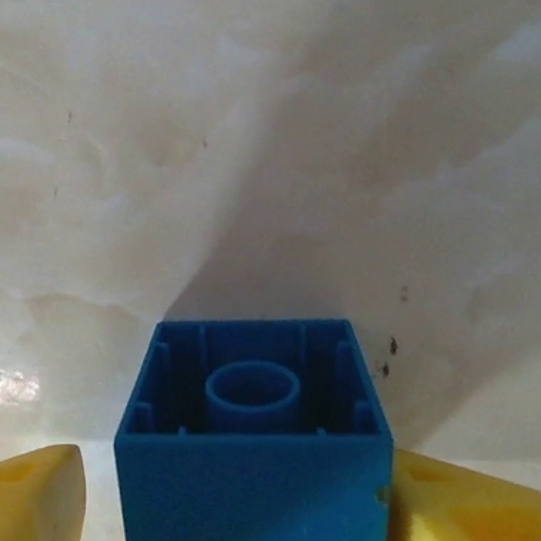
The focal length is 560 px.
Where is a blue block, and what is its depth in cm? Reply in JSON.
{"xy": [253, 440], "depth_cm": 6.6}
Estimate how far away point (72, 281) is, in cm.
9.2
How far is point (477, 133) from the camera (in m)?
0.081
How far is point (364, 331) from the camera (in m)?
0.092
